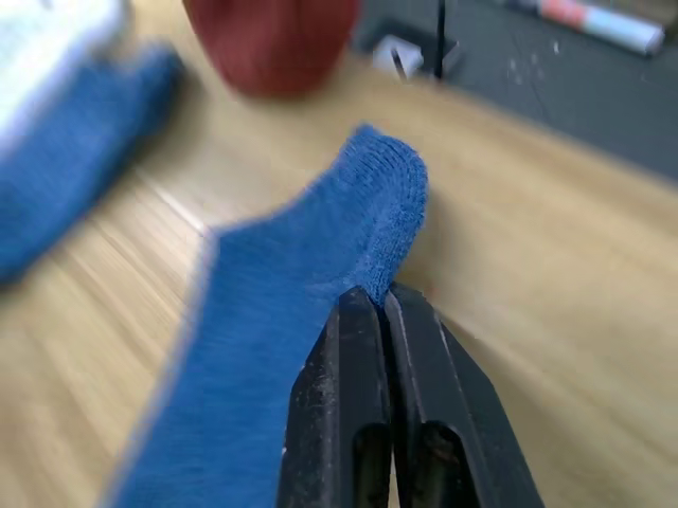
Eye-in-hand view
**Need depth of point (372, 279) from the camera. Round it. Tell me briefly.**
The picture puts point (372, 279) at a depth of 10 centimeters.

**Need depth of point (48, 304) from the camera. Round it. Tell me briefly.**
The picture puts point (48, 304) at a depth of 18 centimeters.

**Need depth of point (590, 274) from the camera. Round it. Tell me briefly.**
The picture puts point (590, 274) at a depth of 12 centimeters.

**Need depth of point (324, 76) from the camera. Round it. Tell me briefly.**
The picture puts point (324, 76) at a depth of 17 centimeters.

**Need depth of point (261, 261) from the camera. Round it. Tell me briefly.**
The picture puts point (261, 261) at a depth of 14 centimeters.

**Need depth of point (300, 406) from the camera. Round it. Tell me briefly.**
The picture puts point (300, 406) at a depth of 6 centimeters.

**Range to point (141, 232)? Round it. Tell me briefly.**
Point (141, 232) sits 18 centimeters from the camera.

